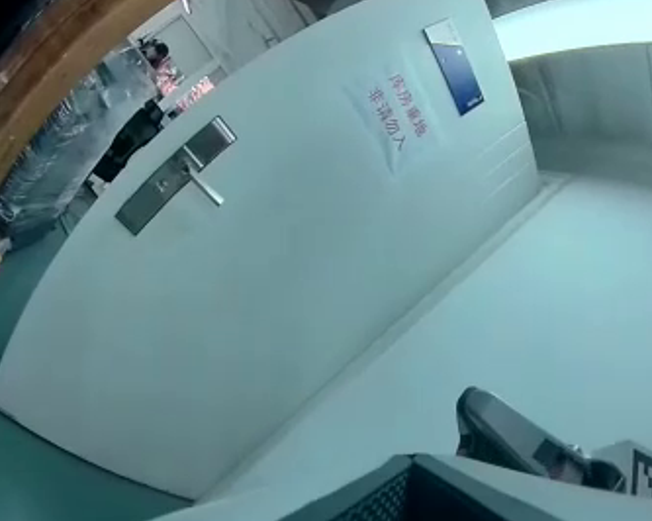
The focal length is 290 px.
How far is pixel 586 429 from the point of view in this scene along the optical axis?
1.351ft

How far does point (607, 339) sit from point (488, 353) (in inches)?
13.12

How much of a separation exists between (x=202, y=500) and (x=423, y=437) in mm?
1024

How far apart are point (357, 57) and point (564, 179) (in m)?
1.005

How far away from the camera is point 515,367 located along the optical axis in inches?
24.96

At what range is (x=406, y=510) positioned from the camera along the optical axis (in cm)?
7.8

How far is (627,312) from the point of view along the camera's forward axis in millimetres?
519

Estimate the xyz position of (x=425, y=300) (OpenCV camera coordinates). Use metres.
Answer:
(0.360, 0.141, 1.024)

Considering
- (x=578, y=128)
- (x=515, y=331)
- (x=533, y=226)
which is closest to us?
(x=515, y=331)

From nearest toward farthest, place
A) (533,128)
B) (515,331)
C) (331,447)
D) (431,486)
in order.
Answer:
(431,486), (515,331), (331,447), (533,128)

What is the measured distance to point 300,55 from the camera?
27.87 inches

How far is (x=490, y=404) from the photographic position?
17.0cm

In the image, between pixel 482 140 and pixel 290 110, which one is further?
pixel 482 140

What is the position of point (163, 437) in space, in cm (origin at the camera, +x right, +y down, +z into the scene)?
(-60.3, 58.4, 90.2)

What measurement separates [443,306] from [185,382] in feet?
2.919

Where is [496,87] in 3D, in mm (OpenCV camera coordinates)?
(544, -628, 866)

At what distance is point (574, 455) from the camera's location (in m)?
0.128

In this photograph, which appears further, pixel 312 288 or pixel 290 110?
pixel 312 288

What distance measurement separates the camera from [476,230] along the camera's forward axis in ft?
3.398

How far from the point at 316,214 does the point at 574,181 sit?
109.7 centimetres

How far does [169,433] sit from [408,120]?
4.188ft

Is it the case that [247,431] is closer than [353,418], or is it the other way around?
[353,418]

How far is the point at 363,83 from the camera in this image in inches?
30.22
